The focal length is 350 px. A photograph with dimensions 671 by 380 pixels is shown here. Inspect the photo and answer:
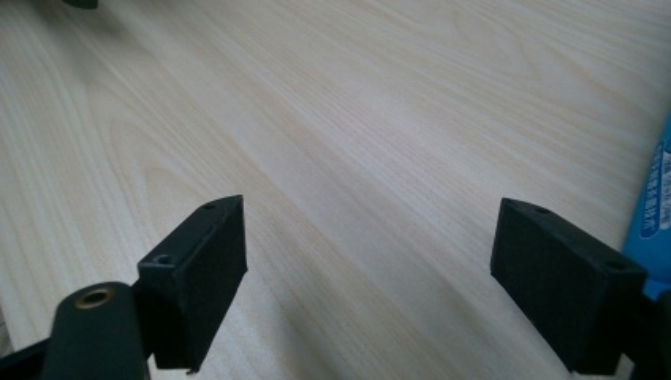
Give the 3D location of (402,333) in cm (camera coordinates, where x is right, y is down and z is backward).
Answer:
(2.2, 4.6, -11.0)

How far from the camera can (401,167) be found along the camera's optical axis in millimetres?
143

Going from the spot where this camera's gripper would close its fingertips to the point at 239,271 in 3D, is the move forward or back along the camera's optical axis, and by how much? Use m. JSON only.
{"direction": "back", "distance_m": 0.023}

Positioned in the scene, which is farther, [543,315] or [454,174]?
[454,174]

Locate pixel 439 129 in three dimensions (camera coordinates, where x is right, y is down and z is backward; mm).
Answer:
(46, -27, -152)

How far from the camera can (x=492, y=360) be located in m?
0.104

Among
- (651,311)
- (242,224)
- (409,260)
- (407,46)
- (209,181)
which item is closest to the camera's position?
(651,311)

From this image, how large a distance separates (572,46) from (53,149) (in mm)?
262

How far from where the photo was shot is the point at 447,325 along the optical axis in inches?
4.32

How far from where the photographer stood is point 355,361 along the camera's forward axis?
107mm

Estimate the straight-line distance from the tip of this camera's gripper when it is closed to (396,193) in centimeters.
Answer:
2.9

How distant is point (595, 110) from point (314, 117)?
12.5cm

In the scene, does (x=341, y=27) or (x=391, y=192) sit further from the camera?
(x=341, y=27)

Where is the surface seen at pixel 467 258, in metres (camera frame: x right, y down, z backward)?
(0.047, 0.024, -0.121)

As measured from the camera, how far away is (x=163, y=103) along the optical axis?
6.92 inches

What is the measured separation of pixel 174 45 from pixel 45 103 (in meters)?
0.075

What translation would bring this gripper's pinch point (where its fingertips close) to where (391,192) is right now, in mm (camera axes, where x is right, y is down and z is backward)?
(14, -6, -25)

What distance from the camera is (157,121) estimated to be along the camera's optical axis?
170 mm

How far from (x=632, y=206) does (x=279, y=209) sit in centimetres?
13.2

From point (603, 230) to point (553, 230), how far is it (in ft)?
0.219

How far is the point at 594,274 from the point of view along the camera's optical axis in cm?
6.3

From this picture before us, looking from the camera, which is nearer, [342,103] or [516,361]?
[516,361]

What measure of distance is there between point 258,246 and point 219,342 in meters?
0.035

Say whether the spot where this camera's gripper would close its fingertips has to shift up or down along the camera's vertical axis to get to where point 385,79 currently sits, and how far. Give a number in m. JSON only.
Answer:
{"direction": "up", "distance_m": 0.061}

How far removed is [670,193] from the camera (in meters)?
0.107

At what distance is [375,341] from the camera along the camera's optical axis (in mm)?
109

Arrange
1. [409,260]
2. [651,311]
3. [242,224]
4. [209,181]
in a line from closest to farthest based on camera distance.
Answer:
[651,311]
[242,224]
[409,260]
[209,181]
